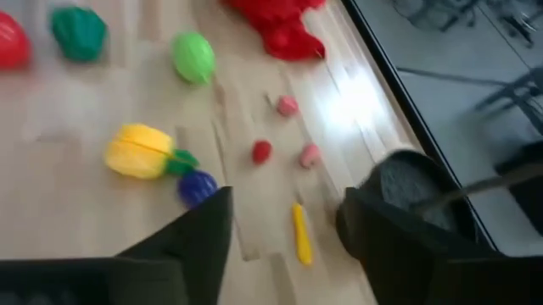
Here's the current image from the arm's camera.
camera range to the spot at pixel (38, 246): 213 mm
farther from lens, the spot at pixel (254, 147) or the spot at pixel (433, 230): The spot at pixel (254, 147)
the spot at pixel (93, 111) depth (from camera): 277 mm
